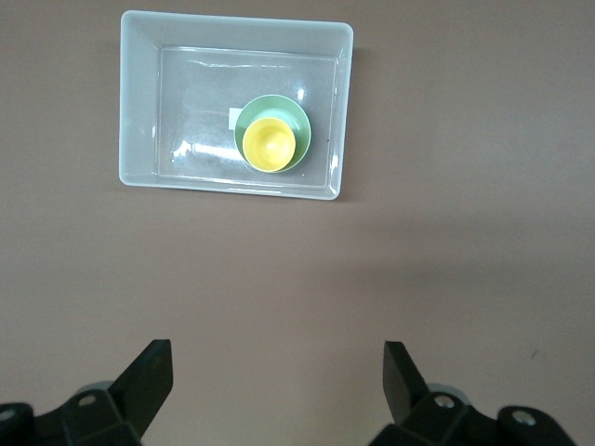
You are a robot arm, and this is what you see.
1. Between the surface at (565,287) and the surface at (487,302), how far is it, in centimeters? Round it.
Approximately 14 cm.
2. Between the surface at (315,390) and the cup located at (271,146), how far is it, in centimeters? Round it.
Approximately 45 cm.
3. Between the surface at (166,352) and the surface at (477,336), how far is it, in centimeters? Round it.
Approximately 63 cm.
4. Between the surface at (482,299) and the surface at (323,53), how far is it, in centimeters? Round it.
Approximately 50 cm.
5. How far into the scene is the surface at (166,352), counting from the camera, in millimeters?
Approximately 146 mm.
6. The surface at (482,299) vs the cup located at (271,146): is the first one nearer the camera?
Nope.
